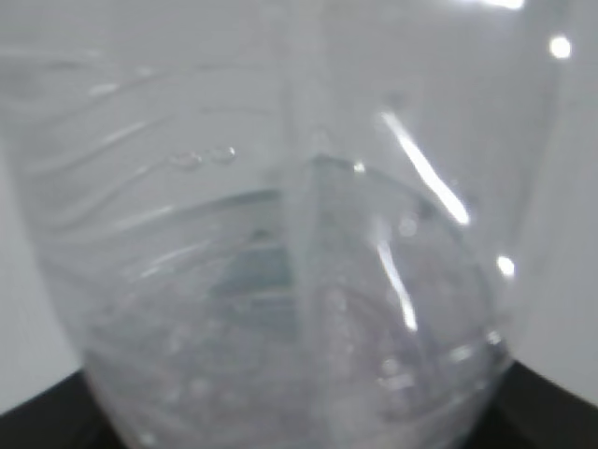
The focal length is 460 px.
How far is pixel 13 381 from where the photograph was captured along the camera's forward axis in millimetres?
173
